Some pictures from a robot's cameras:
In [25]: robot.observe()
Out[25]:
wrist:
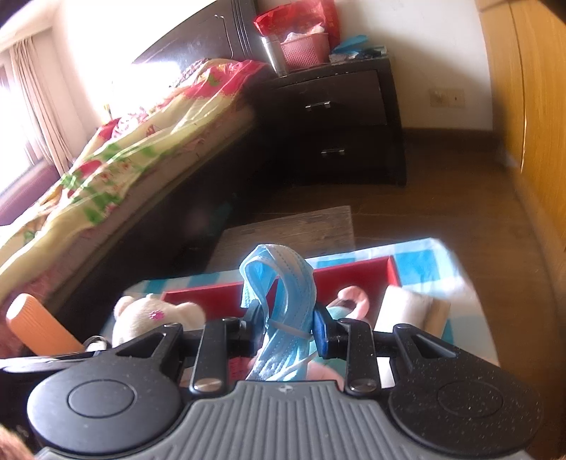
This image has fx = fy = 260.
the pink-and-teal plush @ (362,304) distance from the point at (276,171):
98 cm.
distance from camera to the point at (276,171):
111 cm.
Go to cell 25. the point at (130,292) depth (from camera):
45 cm.
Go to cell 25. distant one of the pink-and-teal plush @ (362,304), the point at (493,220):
The point at (493,220).
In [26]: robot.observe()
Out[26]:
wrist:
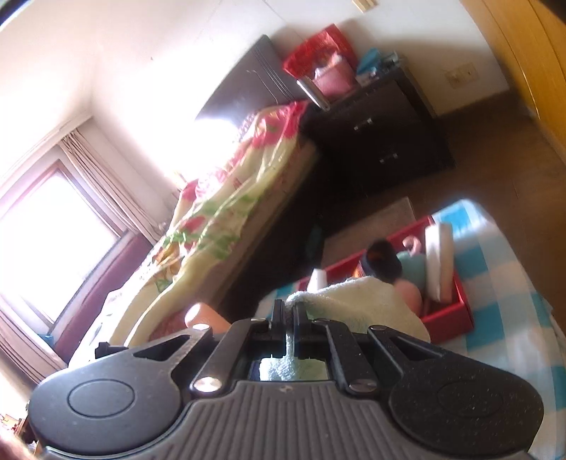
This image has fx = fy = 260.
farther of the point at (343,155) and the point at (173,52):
The point at (173,52).
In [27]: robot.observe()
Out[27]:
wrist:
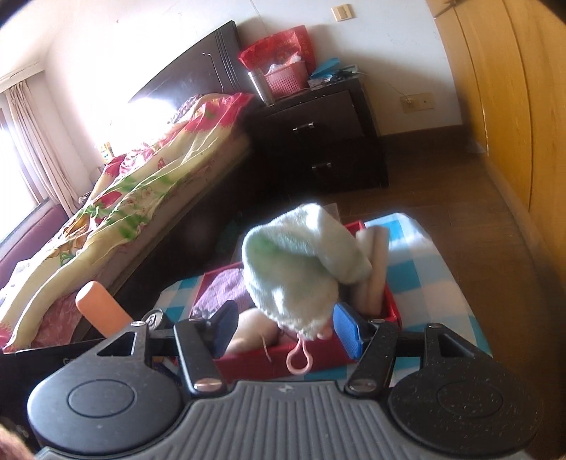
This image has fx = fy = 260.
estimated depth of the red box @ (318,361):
27 cm.
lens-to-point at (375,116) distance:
118 cm.
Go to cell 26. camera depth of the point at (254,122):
135 cm.
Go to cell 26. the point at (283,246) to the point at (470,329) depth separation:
68 cm.
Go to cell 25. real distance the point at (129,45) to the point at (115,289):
184 cm.
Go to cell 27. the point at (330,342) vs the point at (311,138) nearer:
The point at (330,342).
